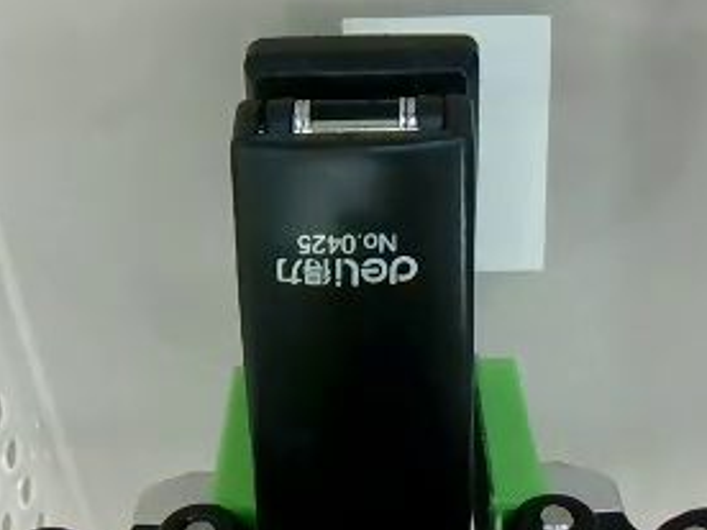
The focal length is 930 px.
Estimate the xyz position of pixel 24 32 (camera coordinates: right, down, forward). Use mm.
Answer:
(-60, -41, 157)

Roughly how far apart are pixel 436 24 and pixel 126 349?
0.312 feet

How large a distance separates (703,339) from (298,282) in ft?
0.365

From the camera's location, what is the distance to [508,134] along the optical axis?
0.160 meters

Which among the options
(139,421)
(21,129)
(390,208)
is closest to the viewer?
(390,208)

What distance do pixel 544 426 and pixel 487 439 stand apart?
75 millimetres

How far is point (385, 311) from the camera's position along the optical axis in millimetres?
101

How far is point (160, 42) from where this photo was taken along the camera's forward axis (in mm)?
156

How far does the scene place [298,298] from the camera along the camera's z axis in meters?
0.101

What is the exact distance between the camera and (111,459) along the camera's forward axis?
0.212m

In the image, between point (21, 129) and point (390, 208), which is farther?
point (21, 129)

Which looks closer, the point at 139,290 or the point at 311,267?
the point at 311,267

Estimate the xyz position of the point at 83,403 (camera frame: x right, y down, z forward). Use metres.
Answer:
(-0.061, 0.032, 0.203)

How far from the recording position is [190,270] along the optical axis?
0.182 metres

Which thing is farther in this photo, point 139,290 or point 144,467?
point 144,467

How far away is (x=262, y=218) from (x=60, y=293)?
0.104 m

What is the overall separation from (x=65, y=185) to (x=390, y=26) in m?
0.070

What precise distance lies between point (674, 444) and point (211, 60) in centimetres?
12.7

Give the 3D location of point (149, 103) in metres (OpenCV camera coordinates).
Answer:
(-0.037, -0.029, 0.163)

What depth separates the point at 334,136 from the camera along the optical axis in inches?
3.86

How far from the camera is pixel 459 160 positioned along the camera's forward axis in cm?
9.8

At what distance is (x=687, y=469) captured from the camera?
0.199m

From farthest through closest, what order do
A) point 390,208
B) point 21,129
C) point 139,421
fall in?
point 139,421, point 21,129, point 390,208
